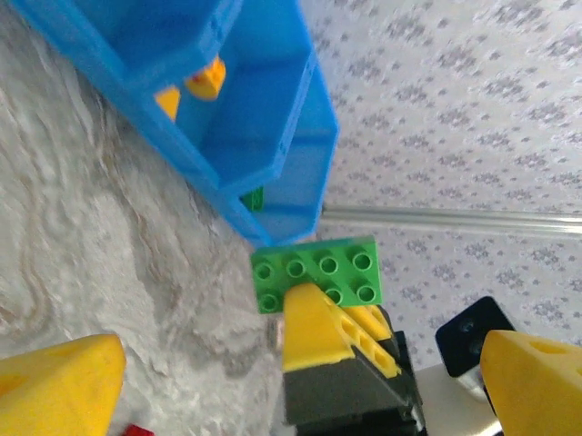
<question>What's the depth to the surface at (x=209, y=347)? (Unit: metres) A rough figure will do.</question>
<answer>0.49</answer>
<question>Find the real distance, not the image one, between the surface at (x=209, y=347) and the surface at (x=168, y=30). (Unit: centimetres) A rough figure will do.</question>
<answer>39</answer>
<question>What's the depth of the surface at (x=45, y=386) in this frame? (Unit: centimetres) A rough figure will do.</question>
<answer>7</answer>
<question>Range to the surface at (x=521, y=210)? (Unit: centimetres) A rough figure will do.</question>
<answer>77</answer>
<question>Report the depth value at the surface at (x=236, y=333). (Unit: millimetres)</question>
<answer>556</answer>
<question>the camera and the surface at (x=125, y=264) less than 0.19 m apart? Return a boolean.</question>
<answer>false</answer>
